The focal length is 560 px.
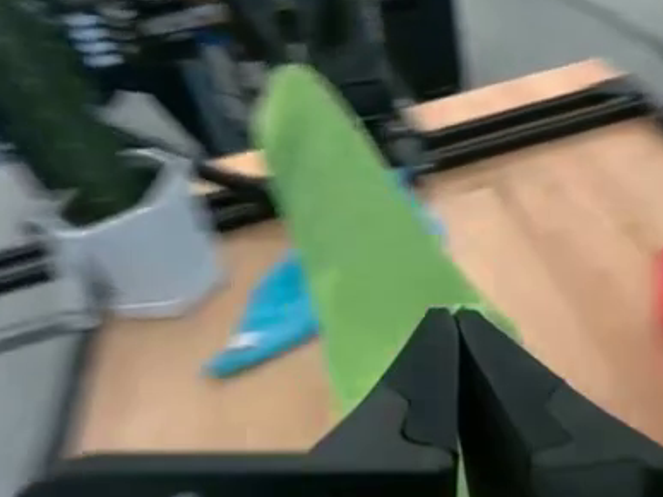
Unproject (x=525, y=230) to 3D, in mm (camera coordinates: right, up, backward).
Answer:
(211, 20, -583)

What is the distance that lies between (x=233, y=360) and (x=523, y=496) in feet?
1.65

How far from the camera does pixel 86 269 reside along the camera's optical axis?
0.65 metres

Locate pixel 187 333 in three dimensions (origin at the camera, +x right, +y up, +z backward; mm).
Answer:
(-147, -88, -606)

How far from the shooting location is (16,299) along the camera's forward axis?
0.72 meters

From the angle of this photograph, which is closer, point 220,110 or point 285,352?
point 285,352

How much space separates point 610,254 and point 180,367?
17.42 inches

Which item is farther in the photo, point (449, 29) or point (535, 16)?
point (535, 16)

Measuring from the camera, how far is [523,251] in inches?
22.06

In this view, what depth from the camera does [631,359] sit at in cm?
43.6

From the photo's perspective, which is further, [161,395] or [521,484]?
[161,395]

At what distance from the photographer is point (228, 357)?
0.55m

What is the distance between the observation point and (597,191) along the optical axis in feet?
1.96

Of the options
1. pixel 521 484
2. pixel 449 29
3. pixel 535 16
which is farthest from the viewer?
pixel 535 16

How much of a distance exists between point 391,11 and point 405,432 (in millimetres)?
2448

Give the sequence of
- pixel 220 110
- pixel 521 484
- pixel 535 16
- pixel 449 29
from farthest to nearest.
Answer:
pixel 535 16
pixel 449 29
pixel 220 110
pixel 521 484

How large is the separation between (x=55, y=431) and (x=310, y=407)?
243 mm

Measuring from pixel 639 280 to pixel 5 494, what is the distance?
59.3cm

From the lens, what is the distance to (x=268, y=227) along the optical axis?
27.90 inches

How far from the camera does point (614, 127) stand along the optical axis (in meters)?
0.68

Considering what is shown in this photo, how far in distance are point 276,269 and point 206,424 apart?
0.575 ft

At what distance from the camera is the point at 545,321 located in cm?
49.0

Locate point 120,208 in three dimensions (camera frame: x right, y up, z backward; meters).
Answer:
(-0.202, 0.040, -0.572)
